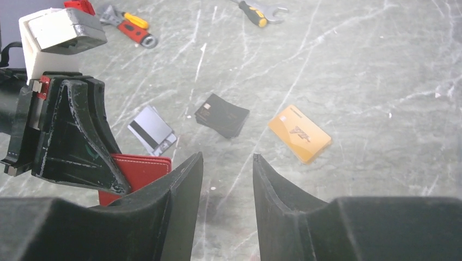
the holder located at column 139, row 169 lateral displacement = Left: 9.4 cm.
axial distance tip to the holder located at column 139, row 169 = 4.4 cm.
